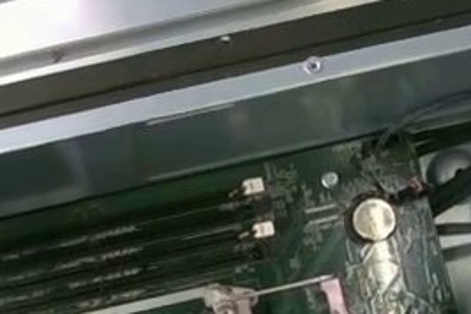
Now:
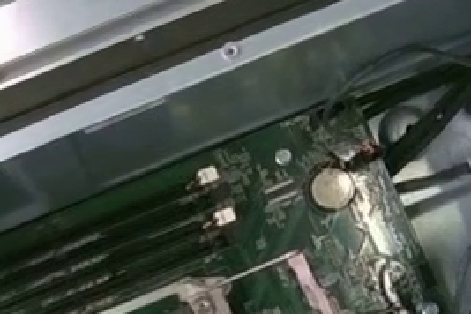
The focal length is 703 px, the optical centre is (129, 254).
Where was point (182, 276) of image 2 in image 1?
[211, 281]
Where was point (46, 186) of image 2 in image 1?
[93, 171]
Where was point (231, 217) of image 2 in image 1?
[270, 232]
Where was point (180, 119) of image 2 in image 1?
[238, 126]
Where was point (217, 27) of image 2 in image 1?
[304, 40]
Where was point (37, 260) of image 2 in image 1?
[70, 242]
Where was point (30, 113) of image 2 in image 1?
[105, 95]
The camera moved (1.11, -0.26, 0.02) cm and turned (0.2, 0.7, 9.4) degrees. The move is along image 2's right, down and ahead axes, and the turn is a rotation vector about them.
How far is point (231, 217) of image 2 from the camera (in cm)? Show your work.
Match in image 1: (270, 232)
Lens distortion: small
Corrected for the turn = (270, 232) rotated by (-0.2, -0.7, -9.4) degrees = (256, 213)
Shift in x = 256 - 231 = 25 px
Pixels from centre = 256 - 129 = 127 px
Depth = (focal length * move right - pixels from centre * move ahead) / shift = (703 * 1.11 - 127 * 0.02) / 25 = (780.33 - 2.54) / 25 = 777.79 / 25 = 31.1 cm
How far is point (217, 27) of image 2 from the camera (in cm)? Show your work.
Match in image 1: (304, 40)
Lens distortion: small
Corrected for the turn = (304, 40) rotated by (-0.2, -0.7, -9.4) degrees = (258, 18)
Shift in x = 258 - 217 = 41 px
Pixels from centre = 258 - 129 = 129 px
Depth = (focal length * move right - pixels from centre * move ahead) / shift = (703 * 1.11 - 129 * 0.02) / 41 = (780.33 - 2.58) / 41 = 777.75 / 41 = 19.0 cm
